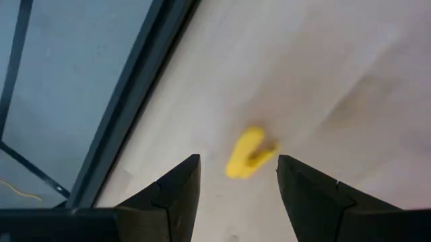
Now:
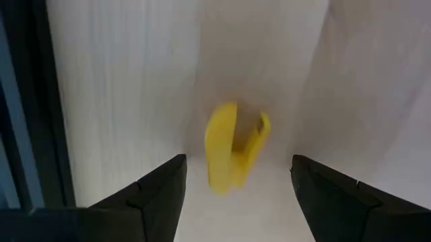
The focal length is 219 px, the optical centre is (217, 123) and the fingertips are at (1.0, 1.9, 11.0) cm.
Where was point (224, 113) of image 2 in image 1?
[249, 137]
